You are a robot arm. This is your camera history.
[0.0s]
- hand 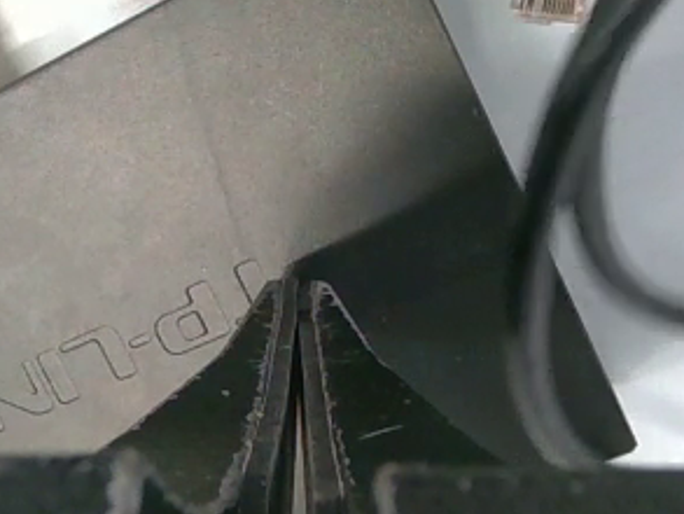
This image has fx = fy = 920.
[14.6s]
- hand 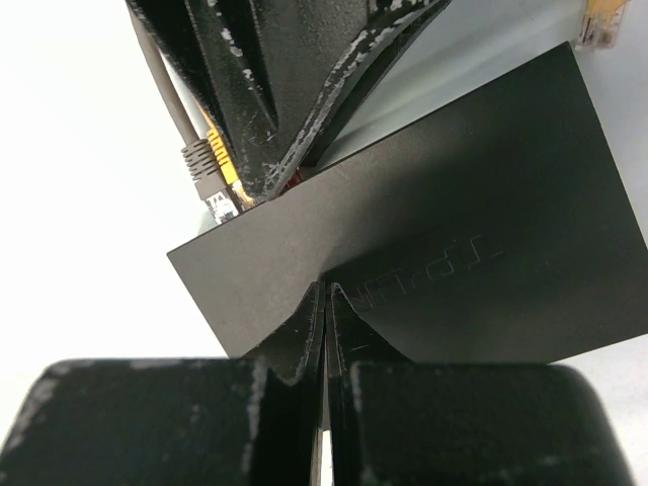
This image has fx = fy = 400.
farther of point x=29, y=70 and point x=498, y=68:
point x=29, y=70
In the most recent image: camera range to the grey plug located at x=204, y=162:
15 centimetres
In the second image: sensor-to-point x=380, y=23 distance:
8 centimetres
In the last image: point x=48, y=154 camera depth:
18 centimetres
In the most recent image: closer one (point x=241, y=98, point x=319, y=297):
point x=241, y=98
